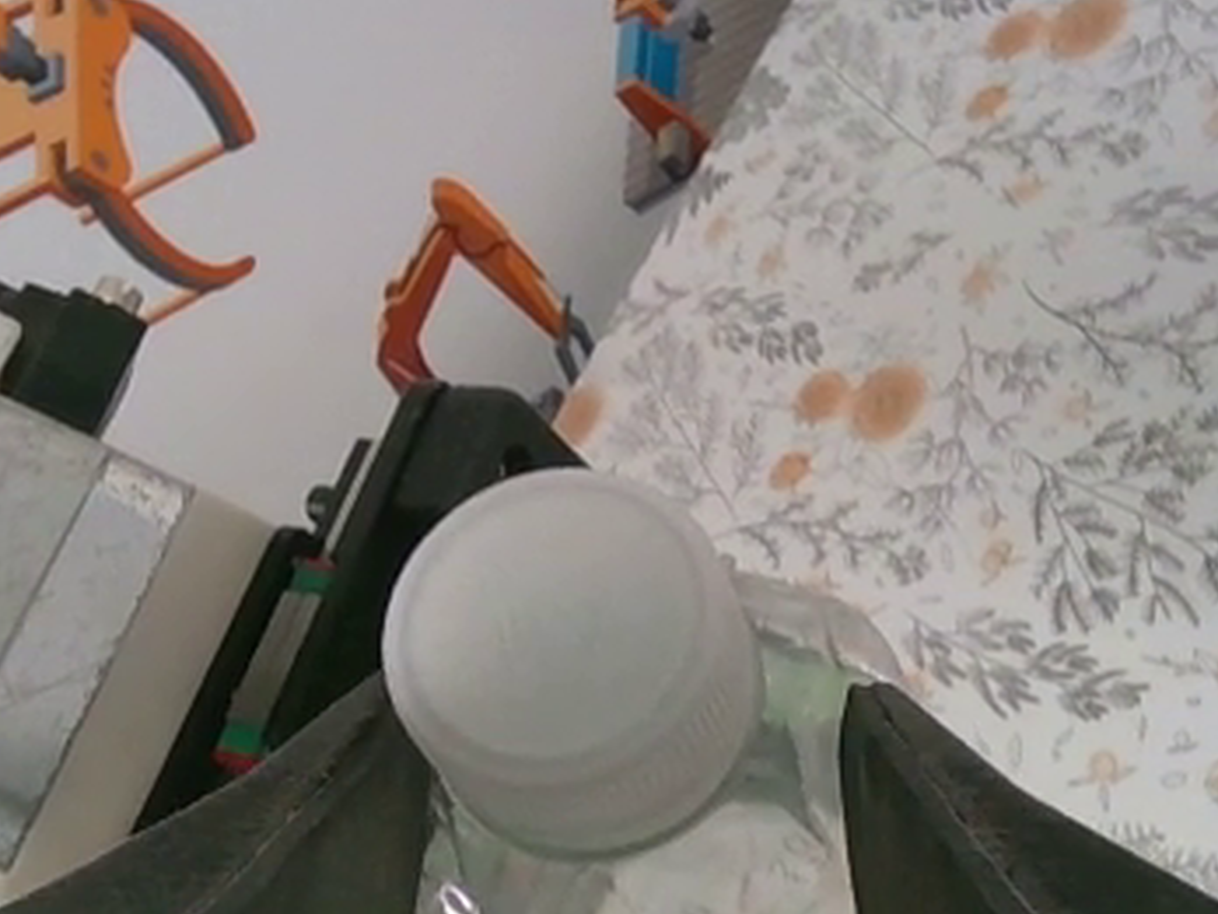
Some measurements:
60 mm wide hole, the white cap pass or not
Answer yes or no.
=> Yes.
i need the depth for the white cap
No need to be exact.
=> Maybe 117 mm.
